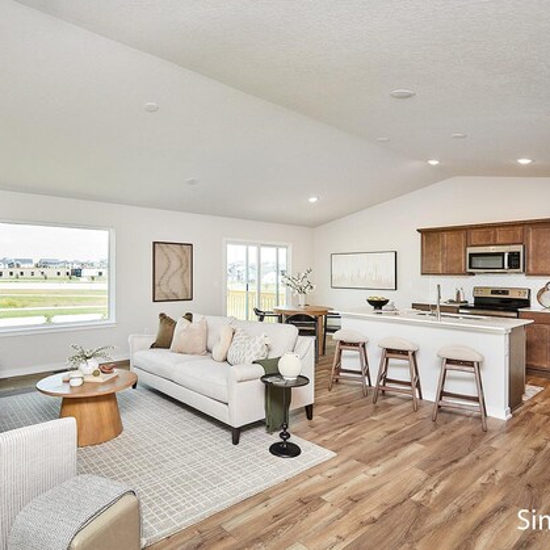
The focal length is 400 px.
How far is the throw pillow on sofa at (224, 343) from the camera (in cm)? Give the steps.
Edges: (228, 324), (216, 361)
Actual size ≈ 39.4 cm
Apparent size = √((228 - 216)² + (361 - 324)²) = 39 px
Distance = focal length × actual size / apparent size = 400 × 39.4 / 39 = 404.1 cm
